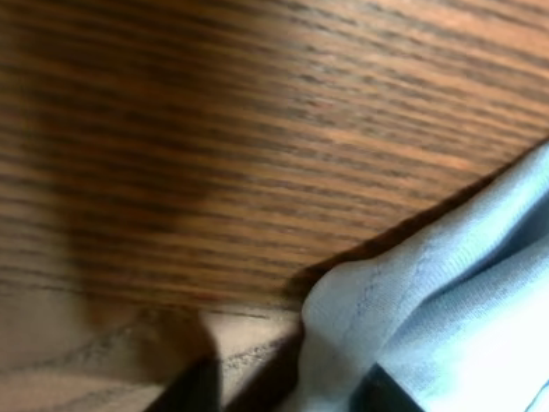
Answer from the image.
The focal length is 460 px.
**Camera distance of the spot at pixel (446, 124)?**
About 0.081 meters.

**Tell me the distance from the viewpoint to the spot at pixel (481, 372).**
About 0.093 meters.

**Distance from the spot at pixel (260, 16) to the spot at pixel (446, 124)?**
About 0.038 meters.

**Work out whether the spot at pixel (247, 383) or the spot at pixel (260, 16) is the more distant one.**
The spot at pixel (247, 383).

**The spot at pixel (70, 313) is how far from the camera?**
About 0.087 meters.

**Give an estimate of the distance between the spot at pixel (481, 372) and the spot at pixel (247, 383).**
About 0.050 meters.

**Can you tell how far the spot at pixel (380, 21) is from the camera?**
About 0.073 meters.

